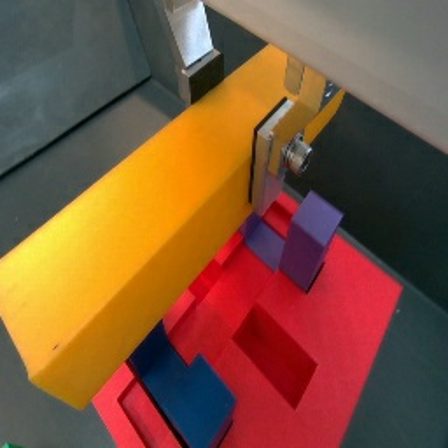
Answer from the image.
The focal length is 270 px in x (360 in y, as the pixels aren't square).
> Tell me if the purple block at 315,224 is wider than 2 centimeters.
yep
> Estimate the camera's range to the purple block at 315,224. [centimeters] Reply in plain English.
I'd say 21.1 centimeters.
